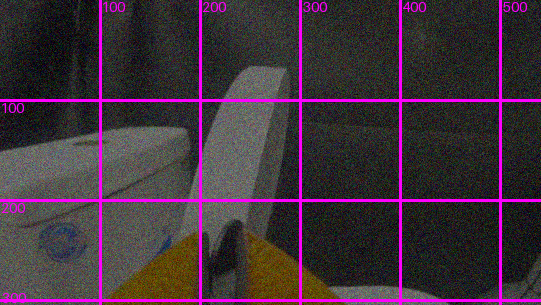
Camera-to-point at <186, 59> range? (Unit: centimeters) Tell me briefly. Looks like 73cm.
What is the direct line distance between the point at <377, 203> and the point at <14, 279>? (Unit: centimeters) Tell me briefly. Around 70cm, point to point.
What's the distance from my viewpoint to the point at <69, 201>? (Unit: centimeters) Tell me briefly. 23cm from the camera.
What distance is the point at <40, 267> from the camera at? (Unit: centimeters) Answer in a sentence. I'd estimate 20cm.
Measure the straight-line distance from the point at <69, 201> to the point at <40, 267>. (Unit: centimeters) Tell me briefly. About 7cm apart.
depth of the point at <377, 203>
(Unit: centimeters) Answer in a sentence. The depth is 72cm.
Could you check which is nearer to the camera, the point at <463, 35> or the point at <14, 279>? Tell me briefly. Looks like the point at <14, 279>.
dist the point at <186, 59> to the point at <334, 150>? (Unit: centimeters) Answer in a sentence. My estimate is 42cm.
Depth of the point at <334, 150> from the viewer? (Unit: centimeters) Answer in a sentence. It's roughly 71cm from the lens.
